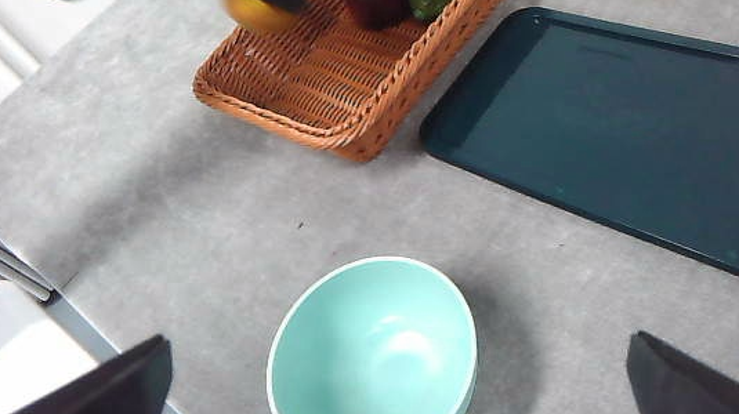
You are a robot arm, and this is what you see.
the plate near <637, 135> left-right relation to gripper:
right
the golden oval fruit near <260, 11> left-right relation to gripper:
left
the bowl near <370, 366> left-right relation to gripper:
left
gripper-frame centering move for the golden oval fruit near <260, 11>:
left: 10.3 centimetres, up: 3.8 centimetres
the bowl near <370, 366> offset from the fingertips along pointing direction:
21.9 centimetres
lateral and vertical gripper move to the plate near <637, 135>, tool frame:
right: 15.9 centimetres, down: 3.7 centimetres
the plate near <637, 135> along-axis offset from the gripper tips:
30.3 centimetres
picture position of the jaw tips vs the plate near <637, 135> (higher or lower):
lower
